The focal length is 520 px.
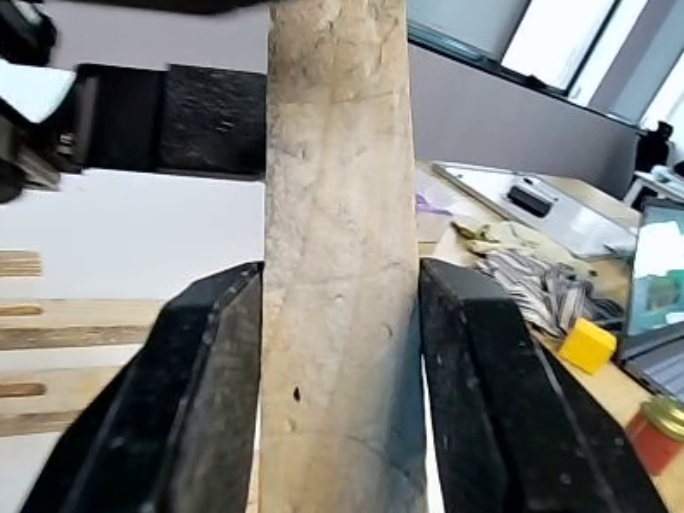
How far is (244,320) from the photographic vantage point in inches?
3.35

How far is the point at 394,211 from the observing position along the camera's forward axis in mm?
101

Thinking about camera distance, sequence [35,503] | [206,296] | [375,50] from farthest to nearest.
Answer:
[375,50] → [206,296] → [35,503]

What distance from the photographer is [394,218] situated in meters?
0.101

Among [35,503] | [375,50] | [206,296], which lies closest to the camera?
[35,503]

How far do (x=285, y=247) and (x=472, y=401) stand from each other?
0.156 feet

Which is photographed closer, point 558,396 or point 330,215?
point 558,396

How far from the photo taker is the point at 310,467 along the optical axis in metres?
0.089

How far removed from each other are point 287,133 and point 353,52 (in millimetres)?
23

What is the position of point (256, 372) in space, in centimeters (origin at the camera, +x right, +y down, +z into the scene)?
(-1.5, 2.0, 9.1)

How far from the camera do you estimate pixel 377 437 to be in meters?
0.090

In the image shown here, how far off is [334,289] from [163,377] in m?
0.040

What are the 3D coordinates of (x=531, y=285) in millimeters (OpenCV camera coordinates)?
(286, 44, 799)

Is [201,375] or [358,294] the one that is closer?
[201,375]

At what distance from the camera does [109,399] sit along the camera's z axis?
0.062 m

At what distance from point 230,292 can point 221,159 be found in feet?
0.211

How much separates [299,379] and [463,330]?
34 mm

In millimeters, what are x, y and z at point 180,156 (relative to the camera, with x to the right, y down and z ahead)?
(-42, -26, 136)

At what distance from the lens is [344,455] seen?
0.089 m

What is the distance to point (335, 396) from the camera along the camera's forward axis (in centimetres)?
9.1

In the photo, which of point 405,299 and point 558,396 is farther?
point 405,299

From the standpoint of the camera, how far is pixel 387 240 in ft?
0.327

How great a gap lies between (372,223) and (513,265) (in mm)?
811
